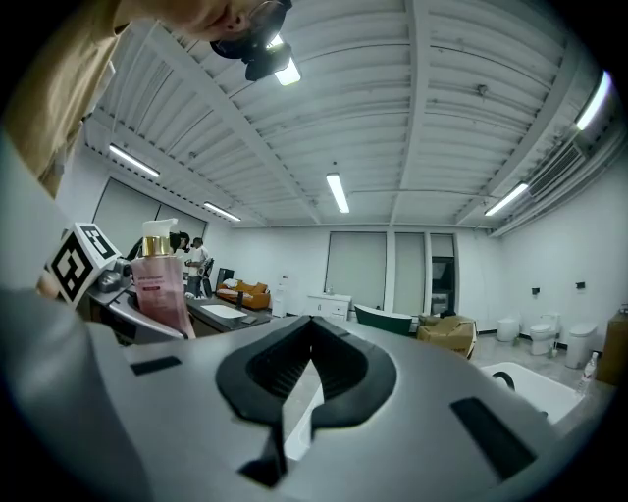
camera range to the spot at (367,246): 12 feet
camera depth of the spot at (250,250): 16 feet
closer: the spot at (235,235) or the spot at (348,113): the spot at (348,113)
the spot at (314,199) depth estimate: 10 feet
